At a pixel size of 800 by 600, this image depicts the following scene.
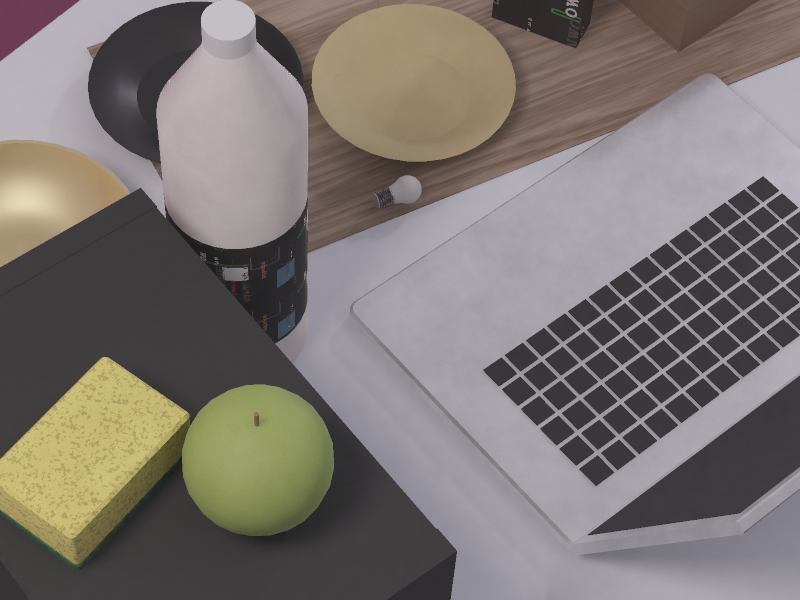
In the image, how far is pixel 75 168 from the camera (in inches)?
56.12

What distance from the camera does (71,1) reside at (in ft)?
6.656

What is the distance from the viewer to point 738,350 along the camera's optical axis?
1385 millimetres

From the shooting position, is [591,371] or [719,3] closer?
[591,371]

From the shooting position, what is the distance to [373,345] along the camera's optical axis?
4.554 ft

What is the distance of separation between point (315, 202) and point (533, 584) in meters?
0.327

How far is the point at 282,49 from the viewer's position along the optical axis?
4.958ft

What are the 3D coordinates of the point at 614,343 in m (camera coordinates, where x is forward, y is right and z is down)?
(1.383, 0.144, 0.029)

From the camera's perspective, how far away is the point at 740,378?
1373 millimetres

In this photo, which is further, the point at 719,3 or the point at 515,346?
the point at 719,3

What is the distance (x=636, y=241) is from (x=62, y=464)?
51.8 cm

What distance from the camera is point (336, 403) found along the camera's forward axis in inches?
53.77

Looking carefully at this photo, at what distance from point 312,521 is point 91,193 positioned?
1.374ft

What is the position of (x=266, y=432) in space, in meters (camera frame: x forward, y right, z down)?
(1.036, -0.067, 0.066)

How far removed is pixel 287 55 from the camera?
4.946 feet

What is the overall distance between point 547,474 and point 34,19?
89.2 cm

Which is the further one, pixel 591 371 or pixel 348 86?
pixel 348 86
